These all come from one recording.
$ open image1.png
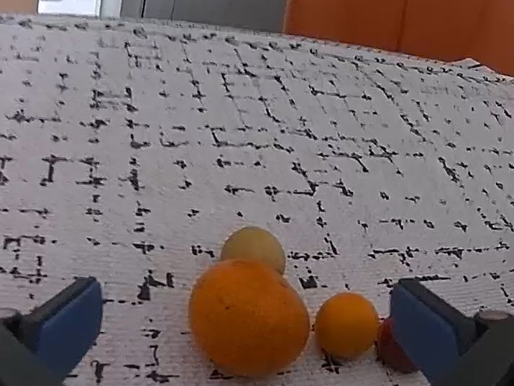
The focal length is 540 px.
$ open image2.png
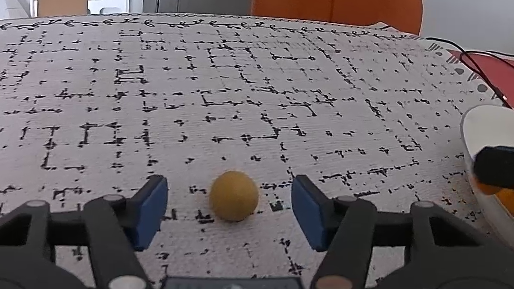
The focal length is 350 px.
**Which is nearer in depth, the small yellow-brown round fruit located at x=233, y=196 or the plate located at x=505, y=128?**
small yellow-brown round fruit

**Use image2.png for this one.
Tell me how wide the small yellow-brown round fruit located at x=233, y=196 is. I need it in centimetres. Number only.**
2.7

